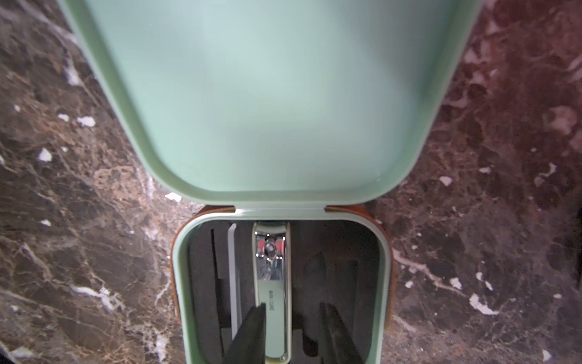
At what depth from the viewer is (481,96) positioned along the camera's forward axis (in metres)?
0.115

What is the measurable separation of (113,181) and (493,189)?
0.668 feet

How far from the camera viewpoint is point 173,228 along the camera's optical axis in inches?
5.15

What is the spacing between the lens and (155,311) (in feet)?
0.469

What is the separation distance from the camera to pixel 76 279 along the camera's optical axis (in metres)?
0.138

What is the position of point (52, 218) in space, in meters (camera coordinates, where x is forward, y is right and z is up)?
(0.130, -0.134, -0.019)

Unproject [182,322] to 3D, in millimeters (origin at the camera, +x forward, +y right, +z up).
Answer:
(124, -59, -70)

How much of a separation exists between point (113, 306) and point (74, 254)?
0.123 ft

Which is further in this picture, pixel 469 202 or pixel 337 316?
pixel 469 202

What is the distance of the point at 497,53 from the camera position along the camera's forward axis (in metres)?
0.111

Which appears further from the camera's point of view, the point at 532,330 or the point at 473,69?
the point at 532,330

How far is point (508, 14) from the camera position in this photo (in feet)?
0.353

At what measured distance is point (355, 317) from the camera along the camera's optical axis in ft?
0.433

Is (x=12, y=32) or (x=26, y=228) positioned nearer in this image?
(x=12, y=32)

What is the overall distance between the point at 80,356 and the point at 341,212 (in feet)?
0.628

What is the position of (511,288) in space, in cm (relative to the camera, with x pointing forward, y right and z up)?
(13.8, 13.1, -5.9)

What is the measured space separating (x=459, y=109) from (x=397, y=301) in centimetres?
10.5

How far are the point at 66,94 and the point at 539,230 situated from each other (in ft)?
0.847

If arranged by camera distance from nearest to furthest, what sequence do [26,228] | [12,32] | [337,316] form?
[337,316]
[12,32]
[26,228]

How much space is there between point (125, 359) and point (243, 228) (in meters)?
0.128

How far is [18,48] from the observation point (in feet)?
0.365

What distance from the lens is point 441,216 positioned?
0.129 meters

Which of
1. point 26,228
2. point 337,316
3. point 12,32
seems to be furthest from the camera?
point 26,228
